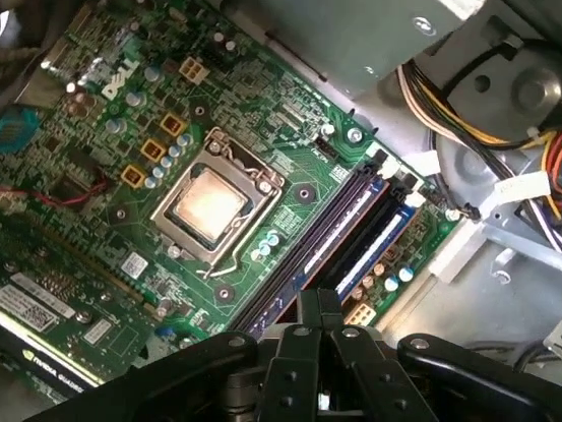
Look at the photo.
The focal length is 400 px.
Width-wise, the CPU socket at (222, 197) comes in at 50 mm.
